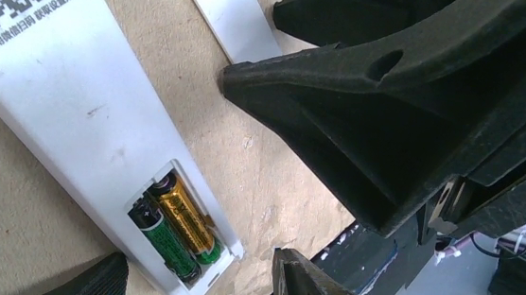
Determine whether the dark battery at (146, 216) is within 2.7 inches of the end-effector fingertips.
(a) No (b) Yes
b
